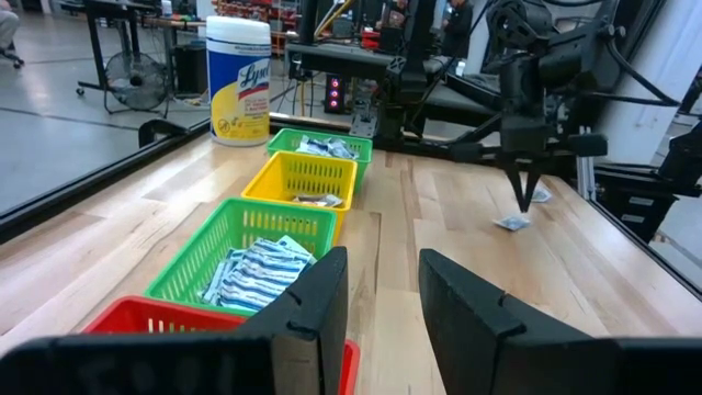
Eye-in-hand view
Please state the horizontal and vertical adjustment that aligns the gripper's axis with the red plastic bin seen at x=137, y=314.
Left by 15.1 centimeters, then down by 9.2 centimeters.
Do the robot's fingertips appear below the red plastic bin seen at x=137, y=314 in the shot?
No.
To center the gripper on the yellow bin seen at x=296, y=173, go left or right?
Left.
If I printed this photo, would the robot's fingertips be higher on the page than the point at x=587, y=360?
Yes.
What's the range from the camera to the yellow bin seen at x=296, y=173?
51.4 centimeters.
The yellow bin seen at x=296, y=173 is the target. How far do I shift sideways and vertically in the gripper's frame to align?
Left by 9.4 centimeters, then down by 8.3 centimeters.
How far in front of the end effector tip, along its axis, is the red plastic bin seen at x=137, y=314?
9.3 centimeters.
